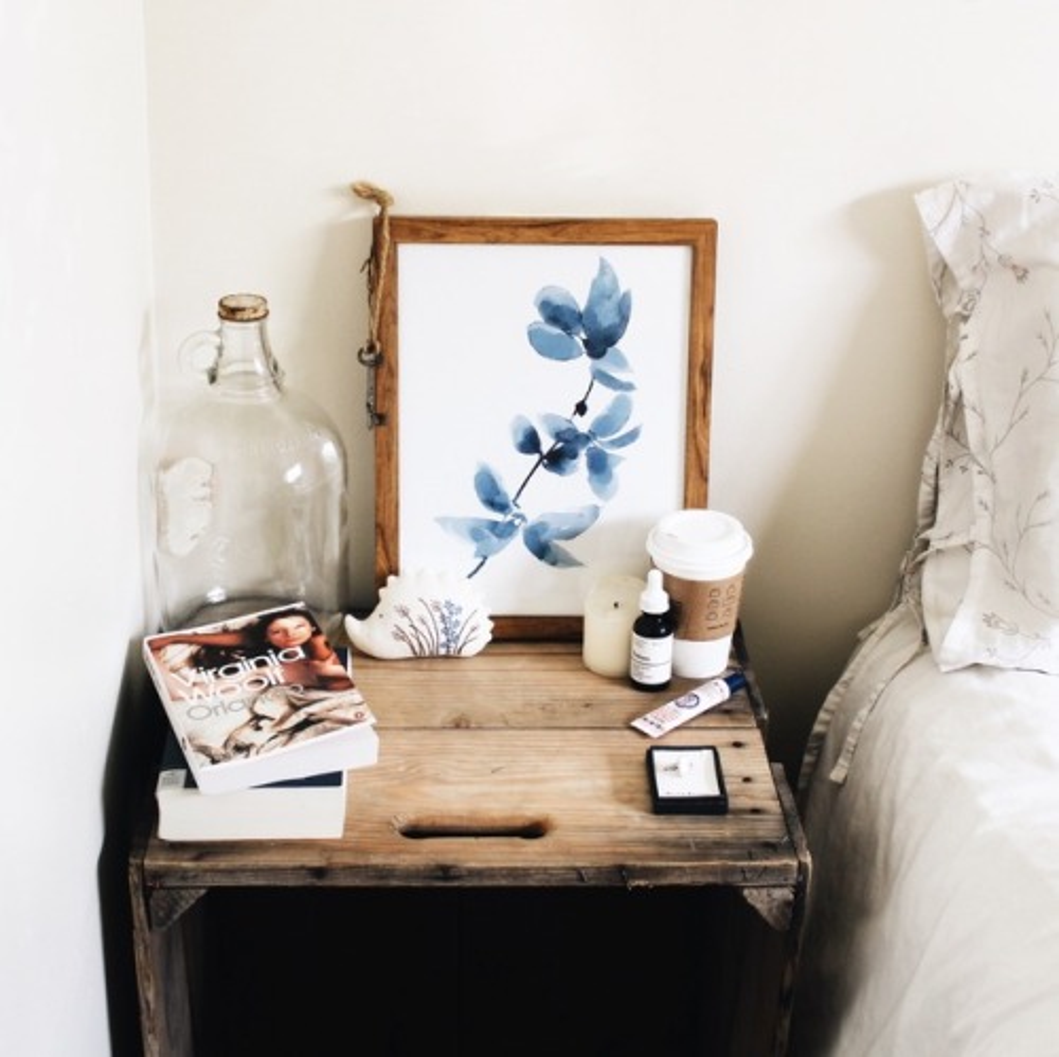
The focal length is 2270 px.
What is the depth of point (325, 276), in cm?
193.6
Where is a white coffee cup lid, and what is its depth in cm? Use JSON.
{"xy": [699, 545], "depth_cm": 190.3}
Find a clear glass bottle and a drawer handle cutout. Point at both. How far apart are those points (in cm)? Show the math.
Clear glass bottle: at (244, 486), depth ≈ 193.7 cm
Drawer handle cutout: at (473, 829), depth ≈ 177.7 cm
Gap across the image ≈ 33.6 cm
Depth gap = 193.7 − 177.7 = 16.0 cm
Straight-line distance = √(gap across the image² + depth gap²) = √(33.6² + 16.0²) = 37.2 cm
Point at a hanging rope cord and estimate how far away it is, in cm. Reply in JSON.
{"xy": [375, 289], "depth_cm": 190.3}
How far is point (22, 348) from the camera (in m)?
1.52
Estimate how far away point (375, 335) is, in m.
1.92
